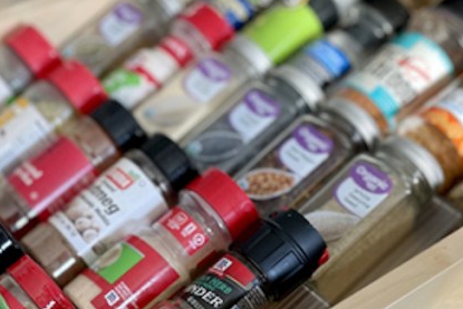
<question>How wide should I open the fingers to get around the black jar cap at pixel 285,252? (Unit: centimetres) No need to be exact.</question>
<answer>4 cm</answer>
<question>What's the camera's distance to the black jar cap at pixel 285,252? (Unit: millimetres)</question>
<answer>611 mm</answer>
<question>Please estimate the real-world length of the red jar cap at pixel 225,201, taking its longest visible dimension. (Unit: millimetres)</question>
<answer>35 mm</answer>
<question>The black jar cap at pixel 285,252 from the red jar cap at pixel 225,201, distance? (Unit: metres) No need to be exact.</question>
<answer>0.05 m</answer>
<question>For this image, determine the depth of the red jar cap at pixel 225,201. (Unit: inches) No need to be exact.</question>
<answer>25 in</answer>
